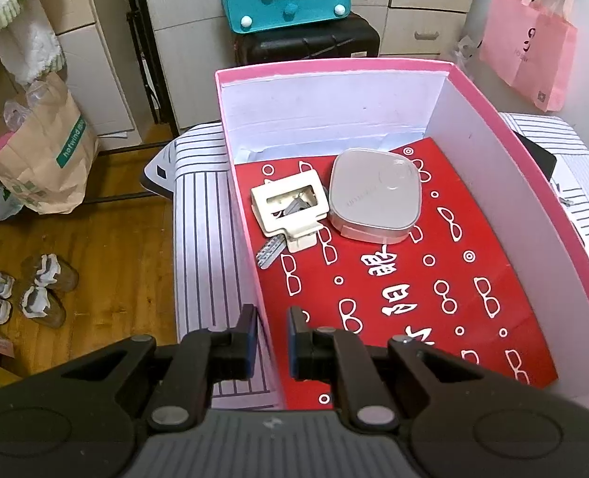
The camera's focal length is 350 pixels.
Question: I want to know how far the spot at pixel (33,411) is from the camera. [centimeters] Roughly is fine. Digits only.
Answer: 5

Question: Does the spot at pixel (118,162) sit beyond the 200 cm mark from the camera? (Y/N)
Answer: N

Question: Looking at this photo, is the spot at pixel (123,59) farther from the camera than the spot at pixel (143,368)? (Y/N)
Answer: Y

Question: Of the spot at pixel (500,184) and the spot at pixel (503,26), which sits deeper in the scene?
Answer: spot at pixel (503,26)

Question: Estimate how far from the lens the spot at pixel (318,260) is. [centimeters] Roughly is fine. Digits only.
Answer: 27

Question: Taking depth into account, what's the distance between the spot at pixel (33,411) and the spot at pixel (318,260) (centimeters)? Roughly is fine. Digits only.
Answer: 23

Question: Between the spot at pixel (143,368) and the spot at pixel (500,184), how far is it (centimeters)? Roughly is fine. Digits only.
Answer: 27

